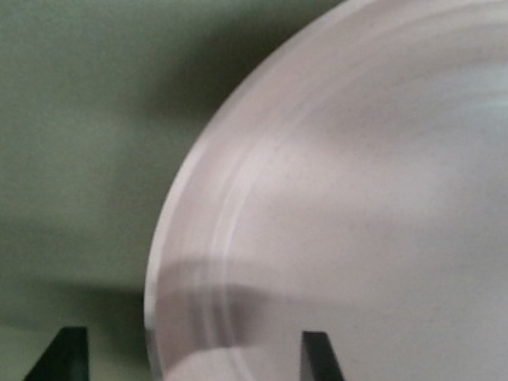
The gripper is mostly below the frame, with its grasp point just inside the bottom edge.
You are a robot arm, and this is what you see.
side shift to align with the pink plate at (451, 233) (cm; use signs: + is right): 7.6
